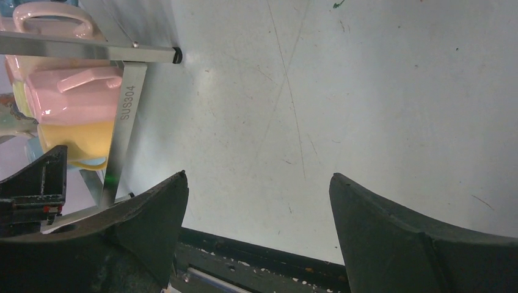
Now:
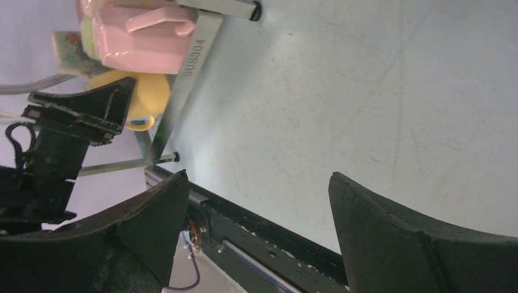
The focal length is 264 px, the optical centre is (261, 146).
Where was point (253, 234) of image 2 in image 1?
[212, 253]
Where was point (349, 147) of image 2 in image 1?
[269, 156]
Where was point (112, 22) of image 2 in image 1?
[43, 86]
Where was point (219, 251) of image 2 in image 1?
[186, 280]
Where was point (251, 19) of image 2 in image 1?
[174, 62]
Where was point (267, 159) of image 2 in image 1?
[210, 181]
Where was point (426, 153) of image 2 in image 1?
[320, 149]
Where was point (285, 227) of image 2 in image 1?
[237, 240]
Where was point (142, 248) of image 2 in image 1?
on the gripper
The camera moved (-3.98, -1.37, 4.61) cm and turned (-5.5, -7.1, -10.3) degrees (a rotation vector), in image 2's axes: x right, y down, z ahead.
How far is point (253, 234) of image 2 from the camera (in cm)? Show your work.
Match in image 1: (212, 253)
Lens distortion: small
Corrected for the turn = (212, 253) rotated by (5.5, 7.1, 10.3) degrees = (231, 216)
Parallax in x = 231 - 253 = -22 px
Pixels from centre = 231 - 261 = -30 px
Depth = (focal length * move right - pixels from centre * move ahead) / parallax = (264 * (-3.98) - (-30) * 4.61) / (-22) = (-1050.72 - (-138.3)) / (-22) = -912.42 / (-22) = 41.5 cm
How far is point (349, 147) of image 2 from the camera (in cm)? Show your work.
Match in image 1: (269, 156)
Lens distortion: small
Corrected for the turn = (269, 156) rotated by (5.5, 7.1, 10.3) degrees = (302, 135)
Parallax in x = 302 - 349 = -47 px
Pixels from centre = 302 - 261 = 41 px
Depth = (focal length * move right - pixels from centre * move ahead) / parallax = (264 * (-3.98) - 41 * 4.61) / (-47) = (-1050.72 - 189.01) / (-47) = -1239.73 / (-47) = 26.4 cm
